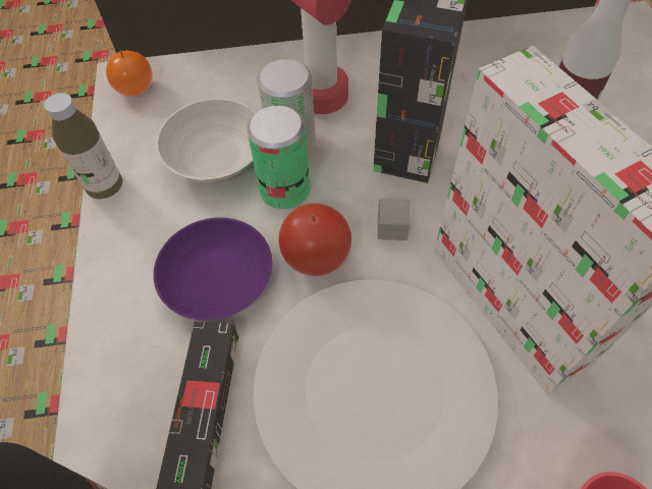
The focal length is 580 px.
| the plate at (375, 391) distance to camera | 60.4 cm |
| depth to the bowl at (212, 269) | 68.9 cm |
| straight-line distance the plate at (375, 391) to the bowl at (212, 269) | 24.0 cm |
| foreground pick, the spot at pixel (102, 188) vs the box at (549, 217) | the box at (549, 217) |
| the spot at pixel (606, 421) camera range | 58.5 cm |
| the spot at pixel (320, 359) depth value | 62.5 cm |
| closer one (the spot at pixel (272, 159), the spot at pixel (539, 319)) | the spot at pixel (539, 319) |
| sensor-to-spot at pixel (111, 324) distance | 65.9 cm |
